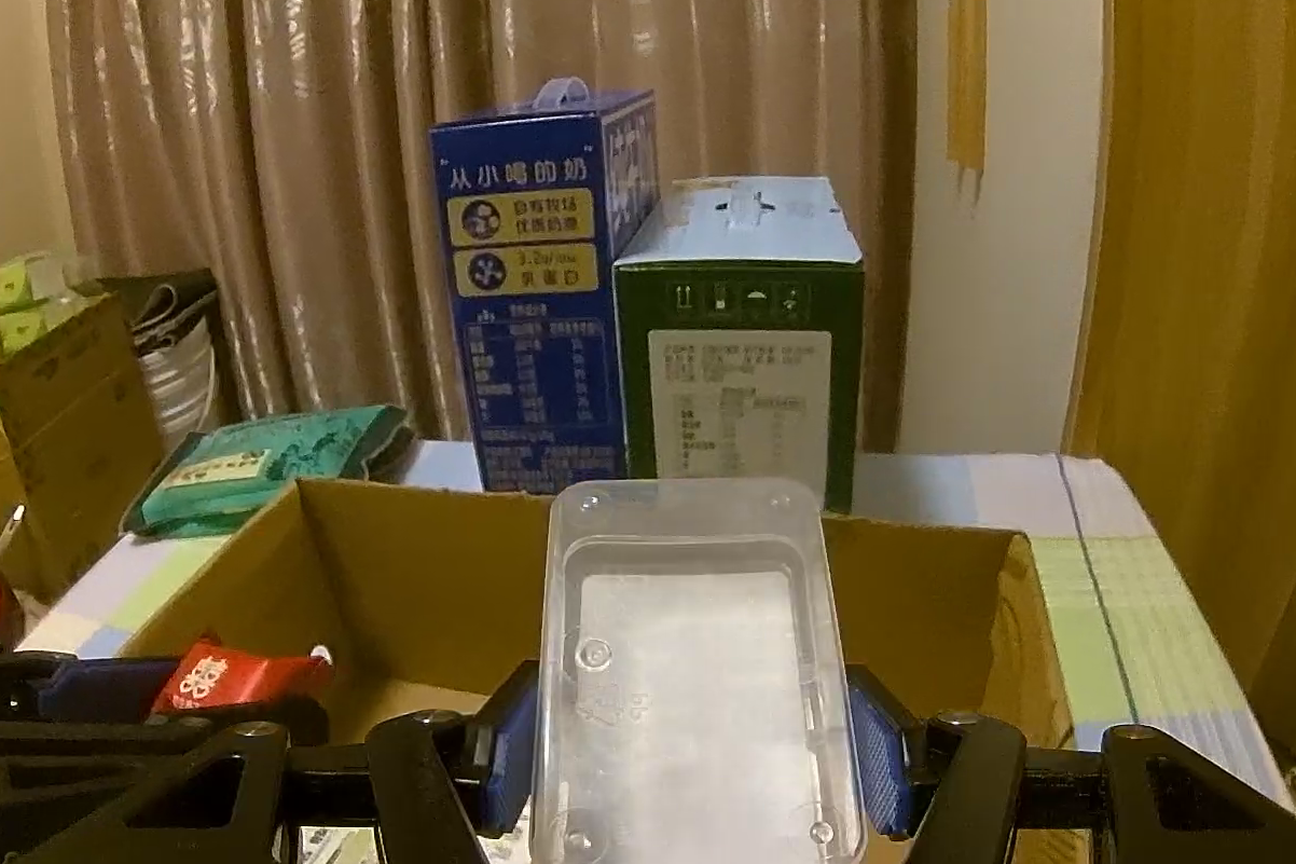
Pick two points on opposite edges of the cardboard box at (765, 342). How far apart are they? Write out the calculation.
Physical size ≈ 12.2 cm
Edge pixels: (619, 338), (862, 345)
Size in pixels = √((862 − 619)² + (345 − 338)²) = 243 px
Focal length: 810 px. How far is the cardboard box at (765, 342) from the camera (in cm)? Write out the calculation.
Distance = focal length × physical size ÷ size in pixels = 810 × 12.2 ÷ 243 = 40.7 cm
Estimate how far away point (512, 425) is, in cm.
44.5
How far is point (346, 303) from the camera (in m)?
1.465
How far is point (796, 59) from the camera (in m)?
1.162
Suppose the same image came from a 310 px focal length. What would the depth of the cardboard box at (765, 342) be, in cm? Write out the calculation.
Distance = focal length × physical size ÷ size in pixels = 310 × 12.2 ÷ 243 = 15.6 cm
